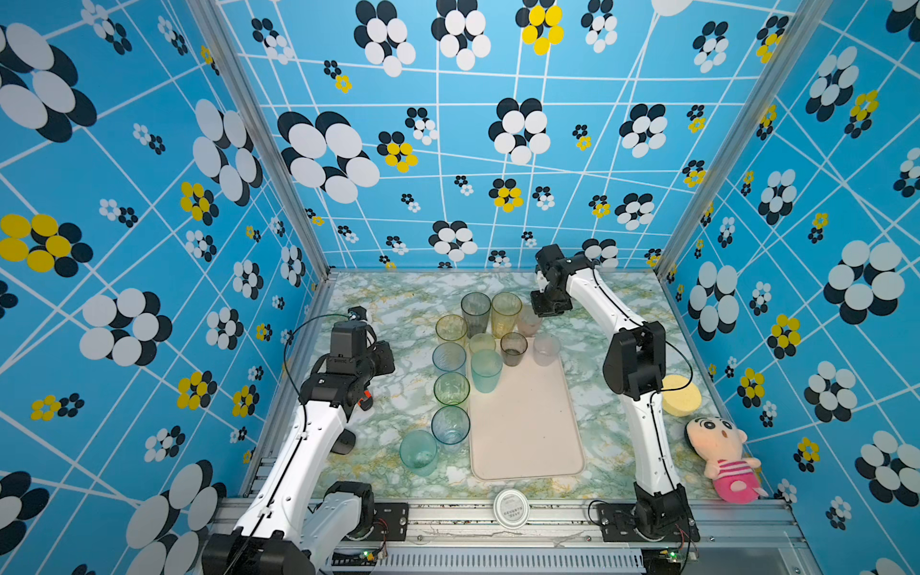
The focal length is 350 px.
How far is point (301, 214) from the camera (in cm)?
106.8
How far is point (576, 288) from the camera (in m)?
0.73
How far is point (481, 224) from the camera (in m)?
1.14
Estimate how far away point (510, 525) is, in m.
0.69
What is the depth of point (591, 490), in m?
0.79
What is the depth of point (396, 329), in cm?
107.8
